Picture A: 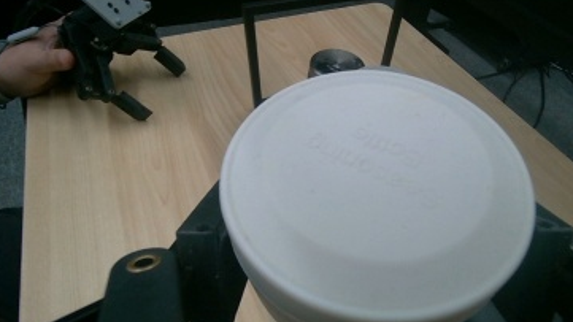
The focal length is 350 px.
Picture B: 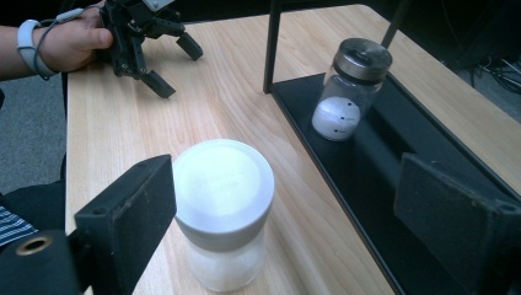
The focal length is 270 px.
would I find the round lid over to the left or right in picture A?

Right.

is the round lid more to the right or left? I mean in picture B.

Right.

